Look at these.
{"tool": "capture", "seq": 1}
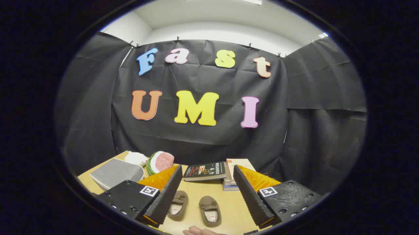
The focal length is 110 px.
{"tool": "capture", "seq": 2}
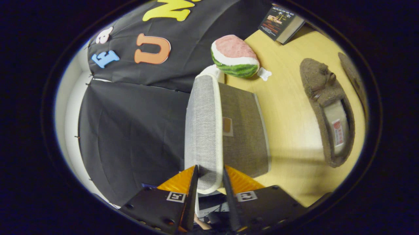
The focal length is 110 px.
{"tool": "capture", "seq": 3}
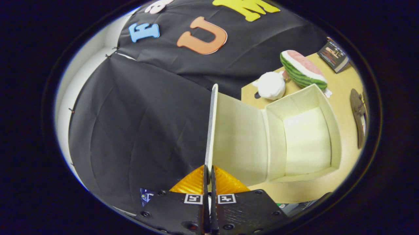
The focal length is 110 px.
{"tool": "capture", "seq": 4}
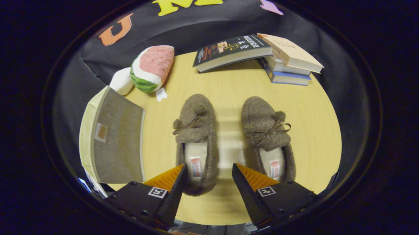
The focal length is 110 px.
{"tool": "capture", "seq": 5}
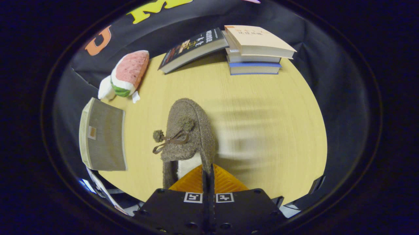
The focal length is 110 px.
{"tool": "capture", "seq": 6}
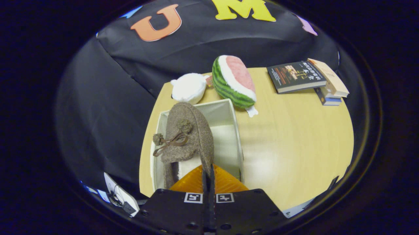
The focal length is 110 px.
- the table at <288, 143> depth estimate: 11 in
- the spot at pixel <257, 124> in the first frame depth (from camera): 33 in
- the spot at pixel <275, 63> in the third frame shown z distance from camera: 21 in
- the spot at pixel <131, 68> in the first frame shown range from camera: 30 in
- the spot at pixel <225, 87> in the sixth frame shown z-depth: 13 in
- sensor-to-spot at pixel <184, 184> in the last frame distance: 3 in
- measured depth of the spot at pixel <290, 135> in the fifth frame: 8 in
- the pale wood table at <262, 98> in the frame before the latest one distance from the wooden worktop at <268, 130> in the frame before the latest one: 4 in
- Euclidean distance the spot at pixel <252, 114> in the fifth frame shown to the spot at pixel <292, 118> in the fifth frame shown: 4 in
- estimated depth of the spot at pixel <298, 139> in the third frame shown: 12 in
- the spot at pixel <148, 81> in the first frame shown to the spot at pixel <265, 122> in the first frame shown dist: 45 in
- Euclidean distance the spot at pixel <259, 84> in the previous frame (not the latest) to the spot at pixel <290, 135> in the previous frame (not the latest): 7 in
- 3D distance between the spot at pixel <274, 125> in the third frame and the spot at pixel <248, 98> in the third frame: 16 in
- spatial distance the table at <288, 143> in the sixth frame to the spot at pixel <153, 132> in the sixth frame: 24 in
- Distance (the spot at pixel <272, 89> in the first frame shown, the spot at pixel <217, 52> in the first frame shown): 25 in
